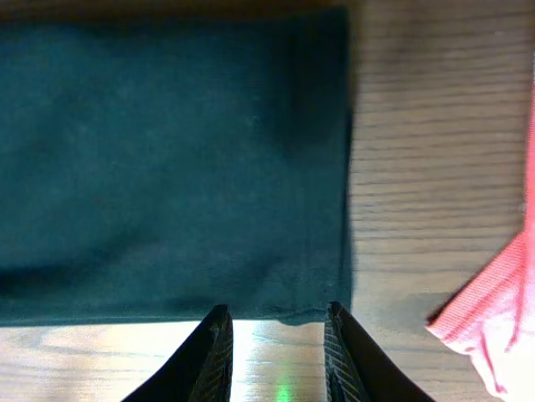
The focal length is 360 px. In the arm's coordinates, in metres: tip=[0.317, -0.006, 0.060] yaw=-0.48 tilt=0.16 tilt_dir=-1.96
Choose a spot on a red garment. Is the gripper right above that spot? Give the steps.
Red garment: at (495, 327)
Where the gripper would land: (276, 183)
Offset right in the image ≈ 0.125 m
Offset up in the image ≈ -0.091 m
Image right, in the arm's axes = (cos(yaw), sin(yaw)) = (cos(-0.48), sin(-0.48)) = (0.887, -0.462)
Image up, in the arm's axes = (-sin(yaw), cos(yaw)) = (0.462, 0.887)
Move = offset right * image right + offset up * image up = 0.125 * (0.887, -0.462) + (-0.091) * (0.462, 0.887) = (0.069, -0.138) m
New position = tip + move = (0.317, -0.006) + (0.069, -0.138) = (0.386, -0.144) m
Length of the move = sqrt(0.069^2 + (-0.138)^2) = 0.154 m
Lined up (within 0.02 m)? 0.154 >= 0.02, so no
